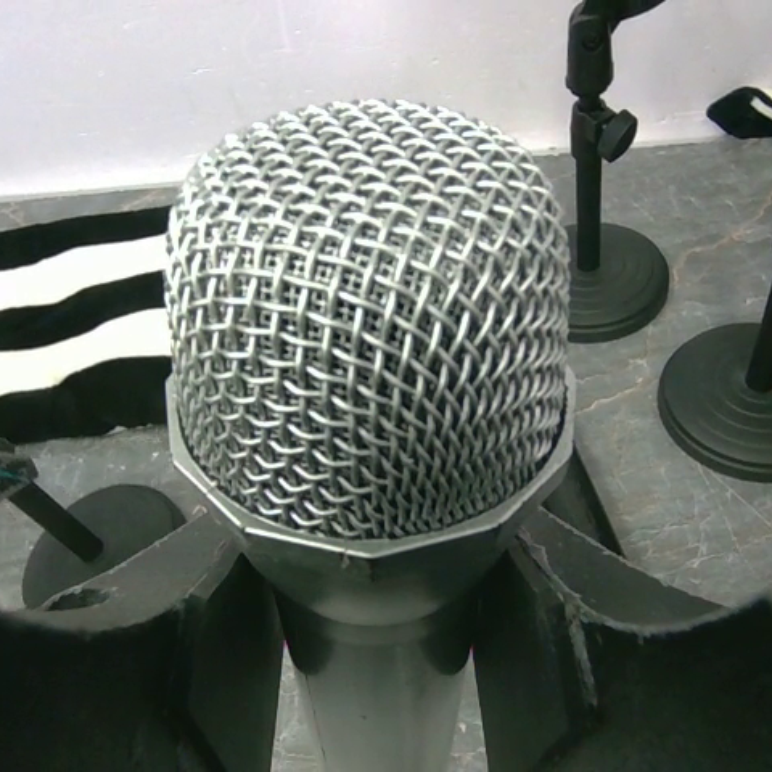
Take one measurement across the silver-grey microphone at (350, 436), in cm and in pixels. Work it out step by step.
True size ≈ 4.7 cm
Edge pixels: (171, 436), (571, 436)
Size in pixels = 571 - 171 = 400 px
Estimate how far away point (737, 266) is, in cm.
49.6
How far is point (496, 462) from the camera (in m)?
0.075
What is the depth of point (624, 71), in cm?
59.0
